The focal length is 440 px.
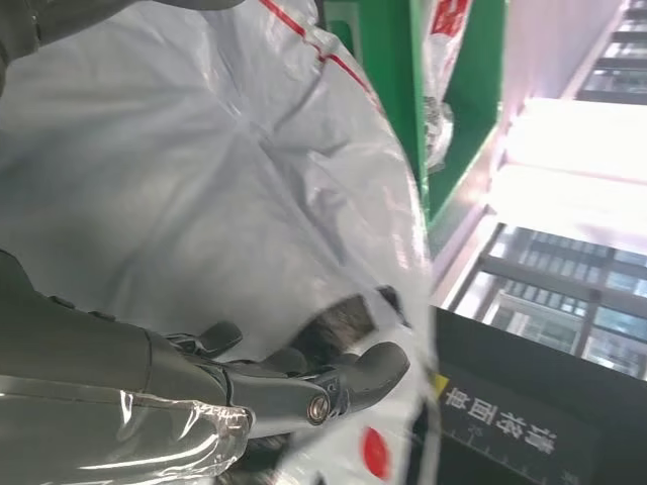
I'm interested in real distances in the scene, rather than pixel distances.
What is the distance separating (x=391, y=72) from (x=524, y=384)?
1.033ft

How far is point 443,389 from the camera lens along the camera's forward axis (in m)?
0.287

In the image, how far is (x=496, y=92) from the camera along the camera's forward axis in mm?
682

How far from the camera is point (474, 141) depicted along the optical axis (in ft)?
2.283

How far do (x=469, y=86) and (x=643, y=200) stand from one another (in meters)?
3.017

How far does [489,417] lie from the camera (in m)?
0.269

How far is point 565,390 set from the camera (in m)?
0.278

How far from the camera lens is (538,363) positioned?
29.4 centimetres

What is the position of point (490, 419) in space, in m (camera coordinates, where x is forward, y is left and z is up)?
(0.268, -0.100, -0.107)

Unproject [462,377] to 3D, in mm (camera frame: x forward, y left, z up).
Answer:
(293, -91, -89)

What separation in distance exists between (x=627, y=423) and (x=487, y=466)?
0.084 metres

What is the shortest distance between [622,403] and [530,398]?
0.161 ft

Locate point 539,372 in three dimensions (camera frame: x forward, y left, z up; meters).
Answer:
(0.289, -0.138, -0.084)

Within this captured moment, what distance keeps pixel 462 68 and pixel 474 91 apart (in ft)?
0.133

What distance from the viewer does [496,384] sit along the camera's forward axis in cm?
28.6

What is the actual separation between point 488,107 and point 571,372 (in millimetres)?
516

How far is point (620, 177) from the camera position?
308.3 cm

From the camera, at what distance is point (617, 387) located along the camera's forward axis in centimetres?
27.4
